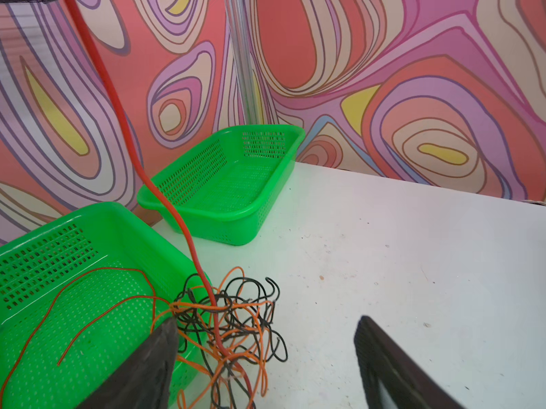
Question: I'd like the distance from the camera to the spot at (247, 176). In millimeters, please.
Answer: It's 624 millimeters away.

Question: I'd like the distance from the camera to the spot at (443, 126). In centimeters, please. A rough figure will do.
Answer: Its depth is about 49 centimeters.

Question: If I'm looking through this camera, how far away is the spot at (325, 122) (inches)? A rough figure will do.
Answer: Estimated at 25 inches.

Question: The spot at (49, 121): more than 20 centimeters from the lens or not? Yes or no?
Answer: yes

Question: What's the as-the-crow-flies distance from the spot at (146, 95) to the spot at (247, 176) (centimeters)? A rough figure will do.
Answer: Best guess: 29 centimeters.

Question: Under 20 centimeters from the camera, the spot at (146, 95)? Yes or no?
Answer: no

